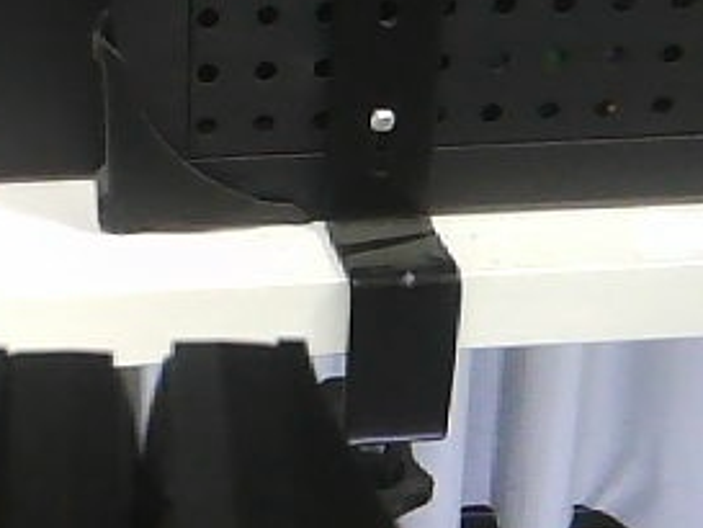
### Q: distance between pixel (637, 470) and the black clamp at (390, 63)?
~117.9 cm

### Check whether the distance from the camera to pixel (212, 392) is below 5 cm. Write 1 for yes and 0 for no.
0

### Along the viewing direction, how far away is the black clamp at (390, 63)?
~34.4 cm

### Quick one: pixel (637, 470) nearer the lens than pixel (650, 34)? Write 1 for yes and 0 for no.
0

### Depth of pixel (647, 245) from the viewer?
~37.9 cm

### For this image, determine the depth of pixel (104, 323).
~34.4 cm

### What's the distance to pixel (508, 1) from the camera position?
~35.0 cm

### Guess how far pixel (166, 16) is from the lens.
~32.7 cm

